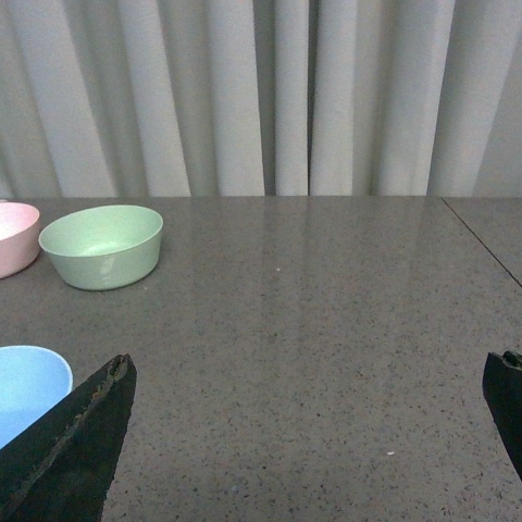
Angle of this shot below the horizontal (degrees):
29°
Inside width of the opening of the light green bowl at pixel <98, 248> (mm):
116 millimeters
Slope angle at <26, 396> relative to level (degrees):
82°
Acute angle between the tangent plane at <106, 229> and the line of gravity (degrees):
20°
